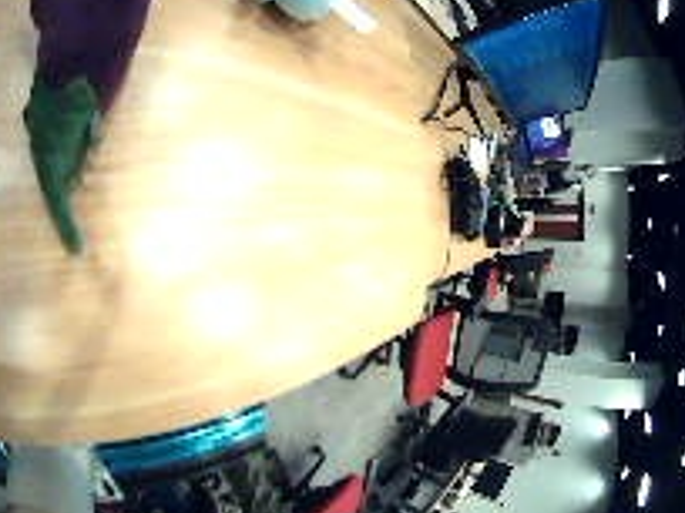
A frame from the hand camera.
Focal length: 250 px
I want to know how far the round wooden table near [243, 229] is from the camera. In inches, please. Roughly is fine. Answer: about 8 in
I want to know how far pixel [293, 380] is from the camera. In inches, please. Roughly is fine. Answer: about 10 in
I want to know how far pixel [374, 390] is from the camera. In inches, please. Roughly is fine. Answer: about 72 in
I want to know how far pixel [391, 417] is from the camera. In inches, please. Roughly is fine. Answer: about 83 in
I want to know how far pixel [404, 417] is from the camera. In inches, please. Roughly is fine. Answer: about 90 in
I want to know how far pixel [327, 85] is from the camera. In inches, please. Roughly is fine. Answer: about 10 in
